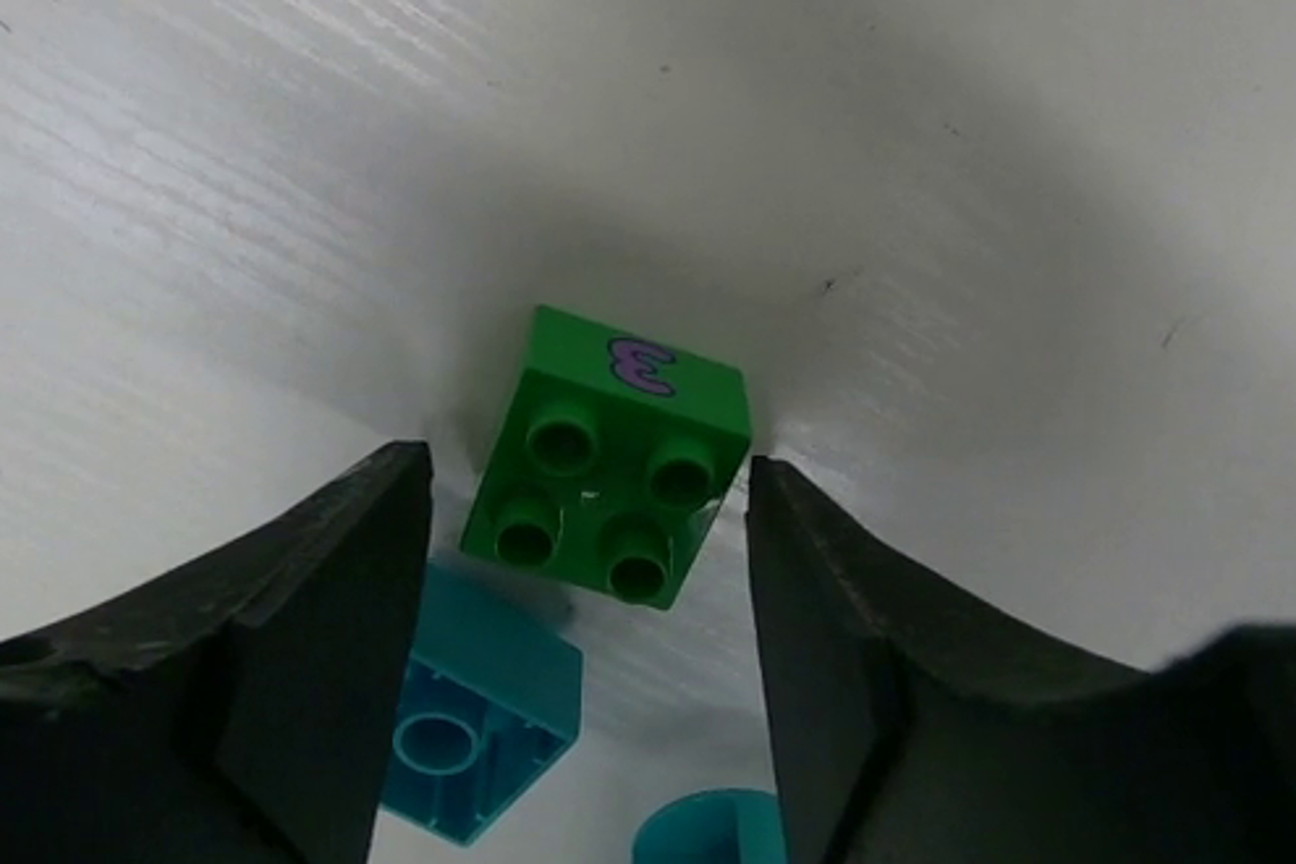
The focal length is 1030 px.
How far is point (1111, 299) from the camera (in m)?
0.145
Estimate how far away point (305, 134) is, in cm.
13.6
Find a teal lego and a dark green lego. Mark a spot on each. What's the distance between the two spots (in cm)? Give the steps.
Teal lego: at (475, 705), depth: about 15.5 cm
Dark green lego: at (606, 459), depth: about 13.5 cm
Gap across the image: about 4.4 cm
Depth gap = 15.5 - 13.5 = 2.0 cm
Straight-line distance = sqrt(gap across the image^2 + depth gap^2) = sqrt(4.4^2 + 2.0^2) = 4.8 cm
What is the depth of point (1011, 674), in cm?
7.0
